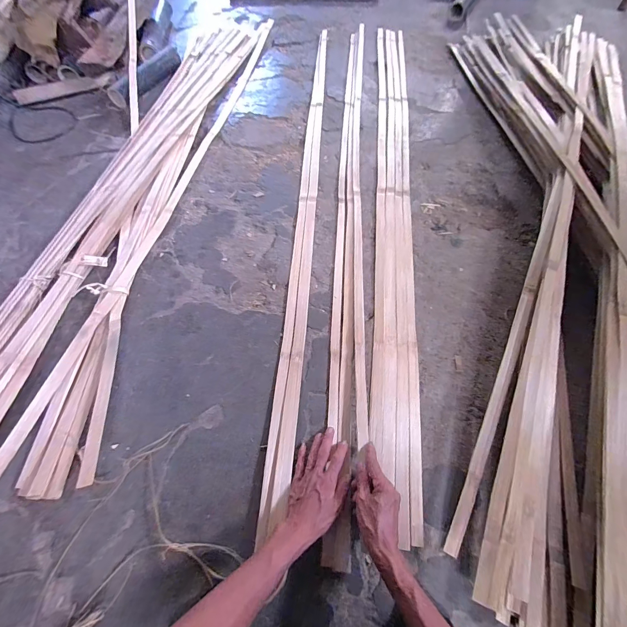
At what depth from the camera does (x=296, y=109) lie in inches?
44.76

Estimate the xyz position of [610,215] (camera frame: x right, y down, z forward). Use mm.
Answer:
(663, -219, 683)

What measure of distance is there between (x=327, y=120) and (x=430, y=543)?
1.215 meters

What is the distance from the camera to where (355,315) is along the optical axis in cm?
69.8

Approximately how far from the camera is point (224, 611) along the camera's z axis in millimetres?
354

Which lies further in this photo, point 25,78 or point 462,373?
point 25,78

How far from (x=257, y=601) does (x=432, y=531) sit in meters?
0.294

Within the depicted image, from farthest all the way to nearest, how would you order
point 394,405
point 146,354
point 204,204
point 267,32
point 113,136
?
point 267,32, point 113,136, point 204,204, point 146,354, point 394,405

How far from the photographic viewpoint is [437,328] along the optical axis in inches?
27.00

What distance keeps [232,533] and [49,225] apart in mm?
933

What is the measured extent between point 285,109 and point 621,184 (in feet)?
3.397

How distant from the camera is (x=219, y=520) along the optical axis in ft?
1.719

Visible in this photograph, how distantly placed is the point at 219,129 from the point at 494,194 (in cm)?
93.6

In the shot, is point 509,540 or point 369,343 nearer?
point 509,540

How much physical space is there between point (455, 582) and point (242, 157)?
3.832ft

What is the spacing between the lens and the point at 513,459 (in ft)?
1.614

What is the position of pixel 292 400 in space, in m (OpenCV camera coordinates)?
(-0.042, 0.175, 0.611)

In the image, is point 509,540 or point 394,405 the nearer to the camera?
point 509,540

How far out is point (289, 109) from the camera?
3.746 ft

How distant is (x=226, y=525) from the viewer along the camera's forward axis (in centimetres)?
51.9

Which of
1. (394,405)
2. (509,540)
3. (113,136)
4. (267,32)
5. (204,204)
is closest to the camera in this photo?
(509,540)

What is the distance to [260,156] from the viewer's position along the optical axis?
1.012 metres

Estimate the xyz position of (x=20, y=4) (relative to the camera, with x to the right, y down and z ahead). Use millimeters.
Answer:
(-956, -1009, 998)
